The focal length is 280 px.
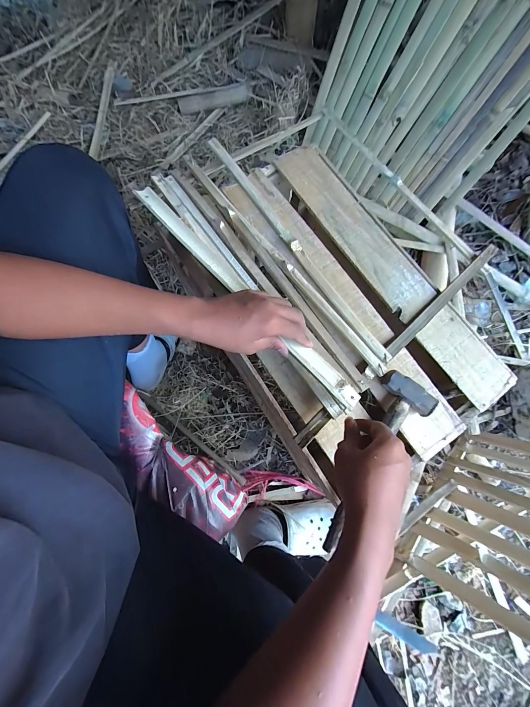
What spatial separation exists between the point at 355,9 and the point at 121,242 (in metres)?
0.79

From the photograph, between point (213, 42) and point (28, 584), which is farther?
point (213, 42)

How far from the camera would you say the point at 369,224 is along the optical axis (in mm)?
543

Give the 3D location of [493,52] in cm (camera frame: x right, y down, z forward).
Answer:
(47.7, -62.6, 59.3)

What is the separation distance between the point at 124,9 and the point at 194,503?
159.5 centimetres

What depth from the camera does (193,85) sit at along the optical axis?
942mm

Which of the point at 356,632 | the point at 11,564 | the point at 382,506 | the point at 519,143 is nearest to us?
the point at 11,564

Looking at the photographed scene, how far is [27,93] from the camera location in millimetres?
865

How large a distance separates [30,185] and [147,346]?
1.201ft

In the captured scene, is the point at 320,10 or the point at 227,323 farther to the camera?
the point at 320,10

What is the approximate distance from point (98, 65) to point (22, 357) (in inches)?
46.24

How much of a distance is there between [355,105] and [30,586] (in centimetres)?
106.4

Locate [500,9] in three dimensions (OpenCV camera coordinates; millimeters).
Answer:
(463, -675, 559)

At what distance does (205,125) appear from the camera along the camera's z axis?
3.069 feet

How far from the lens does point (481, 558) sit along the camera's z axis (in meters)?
0.55

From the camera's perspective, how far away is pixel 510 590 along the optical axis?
2.264 ft

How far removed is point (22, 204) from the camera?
0.35 meters

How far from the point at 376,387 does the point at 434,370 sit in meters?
0.20

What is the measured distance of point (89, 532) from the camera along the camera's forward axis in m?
0.28

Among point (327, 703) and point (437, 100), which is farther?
point (437, 100)

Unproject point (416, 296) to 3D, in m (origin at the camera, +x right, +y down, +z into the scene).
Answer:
(0.270, -0.102, 0.507)

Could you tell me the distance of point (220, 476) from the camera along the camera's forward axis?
0.55m

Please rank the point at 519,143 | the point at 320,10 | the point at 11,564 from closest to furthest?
the point at 11,564 → the point at 519,143 → the point at 320,10
